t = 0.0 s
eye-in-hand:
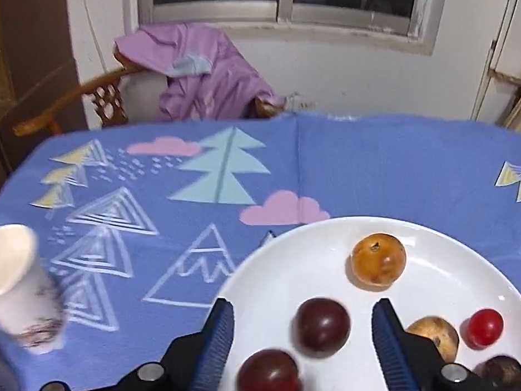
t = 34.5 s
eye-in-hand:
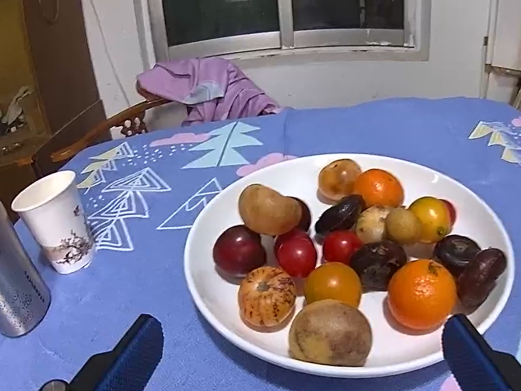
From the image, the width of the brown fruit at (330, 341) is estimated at 43 millimetres.
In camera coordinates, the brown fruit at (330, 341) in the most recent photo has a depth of 164 millimetres.
